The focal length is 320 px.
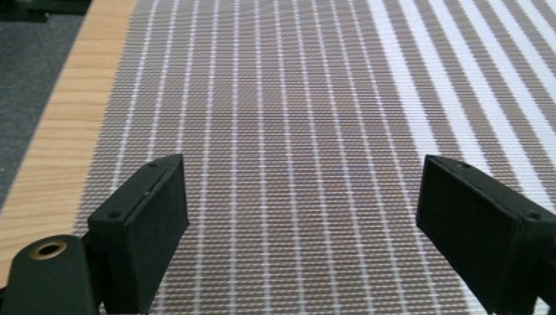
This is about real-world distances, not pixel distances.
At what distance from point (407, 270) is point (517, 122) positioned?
109mm

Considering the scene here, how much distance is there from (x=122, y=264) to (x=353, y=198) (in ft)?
0.33

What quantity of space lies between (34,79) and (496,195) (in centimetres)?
125.0

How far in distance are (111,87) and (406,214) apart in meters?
0.15

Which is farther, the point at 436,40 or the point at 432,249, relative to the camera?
the point at 436,40

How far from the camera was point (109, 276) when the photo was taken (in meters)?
0.07

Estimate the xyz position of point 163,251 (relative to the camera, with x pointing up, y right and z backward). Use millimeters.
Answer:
(-23, -29, -79)

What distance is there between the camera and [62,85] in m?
0.16

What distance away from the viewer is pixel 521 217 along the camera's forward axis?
0.207 ft

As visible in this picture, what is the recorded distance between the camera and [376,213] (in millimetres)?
137

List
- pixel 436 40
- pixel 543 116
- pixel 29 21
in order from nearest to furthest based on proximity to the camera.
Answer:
pixel 543 116, pixel 436 40, pixel 29 21

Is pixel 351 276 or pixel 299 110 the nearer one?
pixel 351 276

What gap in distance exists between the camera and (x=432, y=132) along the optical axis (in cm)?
16.1

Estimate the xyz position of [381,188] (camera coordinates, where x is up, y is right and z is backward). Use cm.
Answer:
(-1.4, 4.6, -14.3)

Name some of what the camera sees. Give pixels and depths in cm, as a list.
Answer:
- placemat (294,90): 16.9 cm

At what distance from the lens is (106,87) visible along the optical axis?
162 millimetres

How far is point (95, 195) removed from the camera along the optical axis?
0.434ft

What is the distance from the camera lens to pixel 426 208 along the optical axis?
0.301 ft
